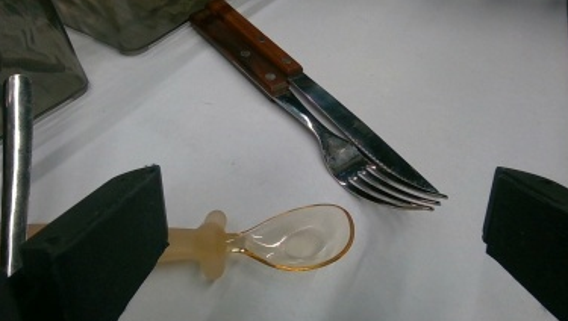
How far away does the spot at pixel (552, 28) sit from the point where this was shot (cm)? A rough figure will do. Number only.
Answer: 28
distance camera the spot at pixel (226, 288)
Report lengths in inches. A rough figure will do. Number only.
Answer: 5
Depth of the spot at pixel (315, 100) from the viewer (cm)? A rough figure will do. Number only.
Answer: 19
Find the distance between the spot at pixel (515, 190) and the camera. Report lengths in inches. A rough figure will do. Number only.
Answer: 3
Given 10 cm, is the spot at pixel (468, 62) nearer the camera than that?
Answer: no
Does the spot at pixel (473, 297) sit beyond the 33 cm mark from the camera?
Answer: no
